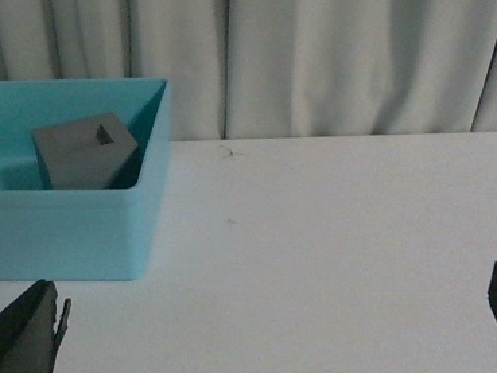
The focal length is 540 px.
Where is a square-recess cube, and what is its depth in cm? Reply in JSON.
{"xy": [82, 154], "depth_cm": 51.3}
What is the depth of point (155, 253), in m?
0.519
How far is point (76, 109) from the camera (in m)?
0.637
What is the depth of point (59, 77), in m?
0.663
